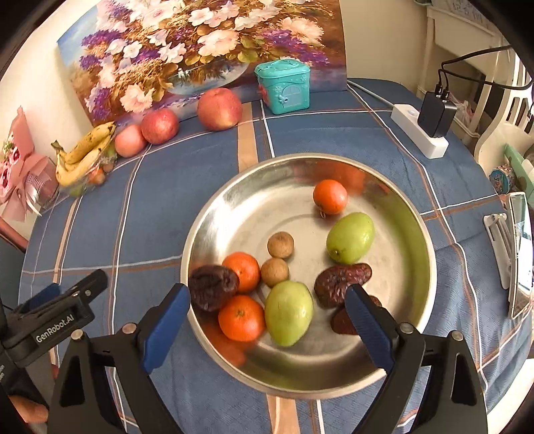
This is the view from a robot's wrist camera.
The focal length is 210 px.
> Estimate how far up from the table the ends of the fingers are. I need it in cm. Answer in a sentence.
I'd estimate 5.6 centimeters.
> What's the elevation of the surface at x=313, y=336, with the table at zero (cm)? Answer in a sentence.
It's 0.0 centimeters up.
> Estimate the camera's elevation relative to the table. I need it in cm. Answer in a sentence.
The camera is at 18.7 centimeters.
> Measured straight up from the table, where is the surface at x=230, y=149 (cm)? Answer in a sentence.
It's 0.0 centimeters up.
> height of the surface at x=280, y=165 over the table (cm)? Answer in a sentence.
It's 2.3 centimeters up.
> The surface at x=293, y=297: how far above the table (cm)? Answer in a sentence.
It's 3.2 centimeters up.
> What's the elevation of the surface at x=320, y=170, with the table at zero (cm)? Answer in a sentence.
It's 1.5 centimeters up.
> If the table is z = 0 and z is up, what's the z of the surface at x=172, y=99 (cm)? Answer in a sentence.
Its height is 4.9 centimeters.
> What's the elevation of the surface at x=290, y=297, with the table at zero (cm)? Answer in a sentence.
Its height is 3.3 centimeters.
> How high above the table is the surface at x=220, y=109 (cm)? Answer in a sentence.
Its height is 3.8 centimeters.
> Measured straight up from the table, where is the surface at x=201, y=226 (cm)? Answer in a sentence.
Its height is 2.6 centimeters.
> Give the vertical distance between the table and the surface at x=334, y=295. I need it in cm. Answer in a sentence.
It's 2.7 centimeters up.
